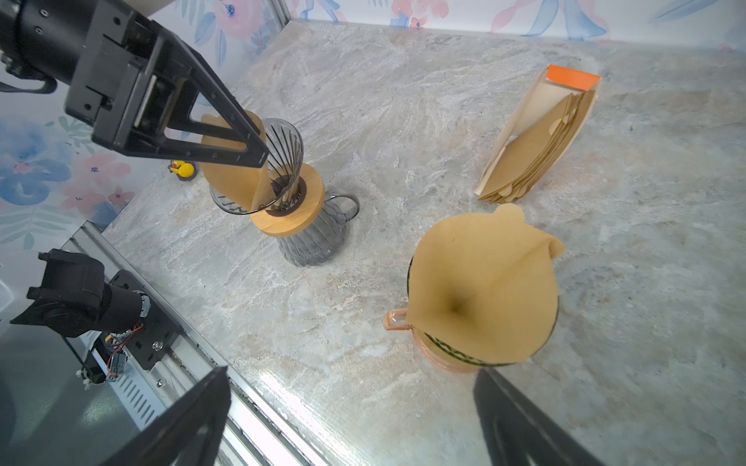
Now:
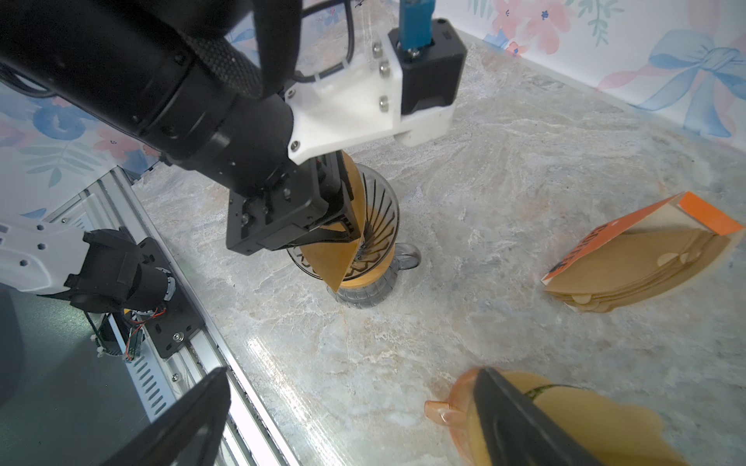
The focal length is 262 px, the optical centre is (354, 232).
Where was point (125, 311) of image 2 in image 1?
[106, 339]
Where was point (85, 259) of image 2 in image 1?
[44, 274]
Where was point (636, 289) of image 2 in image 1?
[540, 162]
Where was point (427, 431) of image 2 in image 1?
[399, 353]
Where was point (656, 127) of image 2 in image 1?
[543, 44]
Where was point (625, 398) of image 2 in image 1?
[568, 264]
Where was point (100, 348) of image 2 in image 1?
[87, 381]
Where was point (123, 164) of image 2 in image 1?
[93, 218]
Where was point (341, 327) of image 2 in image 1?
[306, 289]
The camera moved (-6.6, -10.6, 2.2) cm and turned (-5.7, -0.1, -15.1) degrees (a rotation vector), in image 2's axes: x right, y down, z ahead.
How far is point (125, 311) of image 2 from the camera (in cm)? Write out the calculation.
In image 1: (106, 339)
Lens distortion: small
Corrected for the turn = (106, 339) rotated by (5.7, 0.1, 15.1) degrees = (97, 244)
Disparity in y = 244 - 311 = -67 px
Pixels from centre = 244 - 232 = 12 px
Depth = (focal length * move down - pixels from centre * move ahead) / disparity = (262 * (-10.6) - 12 * 2.2) / (-67) = (-2777.2 - 26.4) / (-67) = -2803.6 / (-67) = 41.8 cm
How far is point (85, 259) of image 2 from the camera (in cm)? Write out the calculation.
In image 1: (44, 274)
Lens distortion: small
Corrected for the turn = (44, 274) rotated by (5.7, 0.1, 15.1) degrees = (47, 166)
Disparity in y = 166 - 259 = -93 px
Pixels from centre = 166 - 232 = -66 px
Depth = (focal length * move down - pixels from centre * move ahead) / disparity = (262 * (-10.6) - (-66) * 2.2) / (-93) = (-2777.2 - (-145.2)) / (-93) = -2632 / (-93) = 28.3 cm
